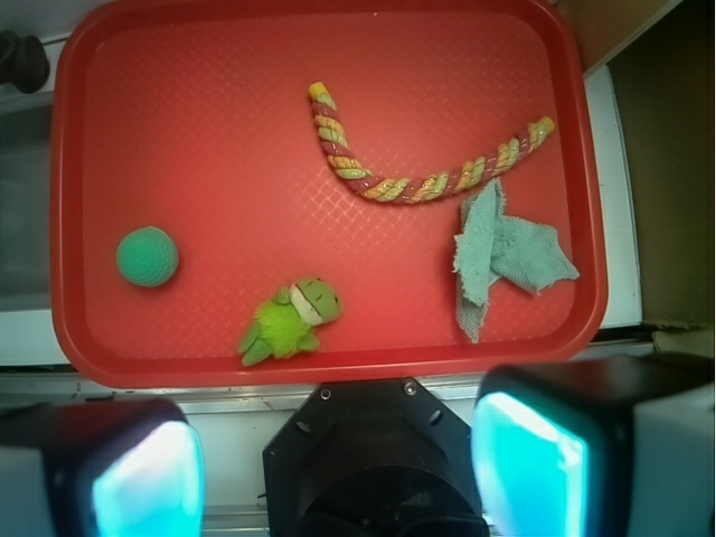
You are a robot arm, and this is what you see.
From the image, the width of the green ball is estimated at 4 cm.
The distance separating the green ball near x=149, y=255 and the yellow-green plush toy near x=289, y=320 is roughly 10 cm.
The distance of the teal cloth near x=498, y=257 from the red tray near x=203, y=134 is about 24 cm.
